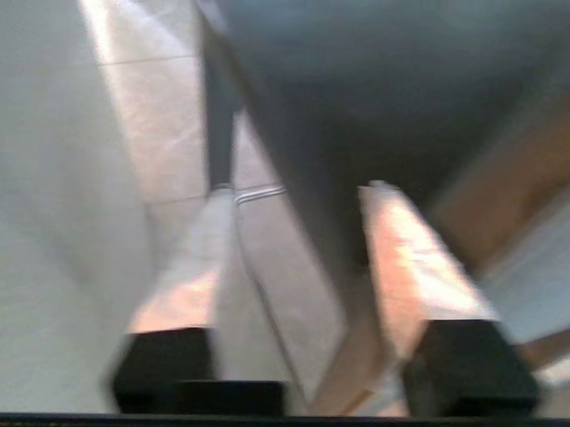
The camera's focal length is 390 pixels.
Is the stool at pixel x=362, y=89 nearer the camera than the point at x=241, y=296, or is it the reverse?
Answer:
stool at pixel x=362, y=89
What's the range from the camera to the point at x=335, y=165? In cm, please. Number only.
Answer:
25.4
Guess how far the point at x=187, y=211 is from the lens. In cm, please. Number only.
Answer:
89.4
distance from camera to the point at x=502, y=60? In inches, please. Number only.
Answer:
13.4
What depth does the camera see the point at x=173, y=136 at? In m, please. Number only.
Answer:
1.038
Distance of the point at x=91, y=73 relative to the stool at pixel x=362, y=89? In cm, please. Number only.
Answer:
110.8
